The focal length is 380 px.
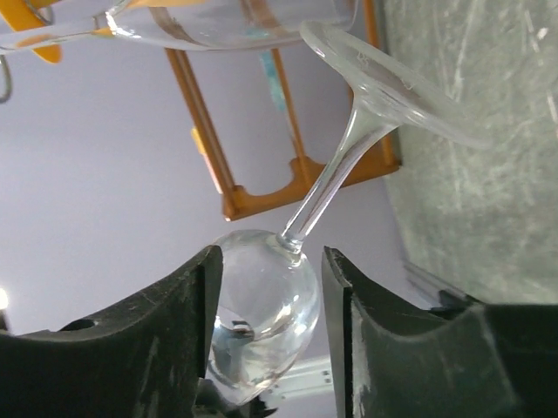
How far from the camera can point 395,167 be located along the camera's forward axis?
2.018 ft

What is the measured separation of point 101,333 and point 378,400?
0.048m

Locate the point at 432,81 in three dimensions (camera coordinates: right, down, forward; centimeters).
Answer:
(17.4, -14.4, 42.0)

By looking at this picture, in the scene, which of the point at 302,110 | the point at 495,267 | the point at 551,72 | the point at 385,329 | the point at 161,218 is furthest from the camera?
the point at 161,218

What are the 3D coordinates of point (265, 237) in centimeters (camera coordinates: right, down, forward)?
(-0.6, 1.3, 17.0)

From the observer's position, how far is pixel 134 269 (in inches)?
32.87

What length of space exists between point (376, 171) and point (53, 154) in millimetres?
671

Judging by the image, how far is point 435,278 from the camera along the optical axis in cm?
62.3

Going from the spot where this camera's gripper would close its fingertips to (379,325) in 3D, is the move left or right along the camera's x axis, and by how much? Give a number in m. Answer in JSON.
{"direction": "right", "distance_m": 0.020}

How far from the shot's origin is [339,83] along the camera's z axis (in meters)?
0.739

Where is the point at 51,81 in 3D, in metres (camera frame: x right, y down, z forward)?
(-0.476, -0.268, 0.797)

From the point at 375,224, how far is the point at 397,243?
0.063 metres

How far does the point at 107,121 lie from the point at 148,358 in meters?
0.831

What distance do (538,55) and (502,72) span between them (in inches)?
1.69

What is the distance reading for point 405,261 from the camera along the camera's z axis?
78.3cm

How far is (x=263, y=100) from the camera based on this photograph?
0.786 meters

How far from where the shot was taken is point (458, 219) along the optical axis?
0.467 metres

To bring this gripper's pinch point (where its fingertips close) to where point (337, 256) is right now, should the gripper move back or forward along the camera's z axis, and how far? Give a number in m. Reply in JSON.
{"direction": "back", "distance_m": 0.022}

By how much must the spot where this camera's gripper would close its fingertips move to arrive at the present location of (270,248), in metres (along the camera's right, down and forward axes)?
(-0.002, -0.001, 0.018)

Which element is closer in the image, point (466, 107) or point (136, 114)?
point (466, 107)

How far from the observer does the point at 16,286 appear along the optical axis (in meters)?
0.850

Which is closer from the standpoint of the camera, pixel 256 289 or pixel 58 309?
pixel 256 289

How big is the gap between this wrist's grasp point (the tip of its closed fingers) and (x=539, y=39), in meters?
0.244

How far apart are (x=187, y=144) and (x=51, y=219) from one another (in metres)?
0.342

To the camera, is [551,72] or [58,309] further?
[58,309]

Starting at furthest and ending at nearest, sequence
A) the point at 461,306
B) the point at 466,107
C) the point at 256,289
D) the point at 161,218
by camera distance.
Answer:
the point at 161,218, the point at 461,306, the point at 466,107, the point at 256,289

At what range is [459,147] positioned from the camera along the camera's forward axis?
0.407 metres
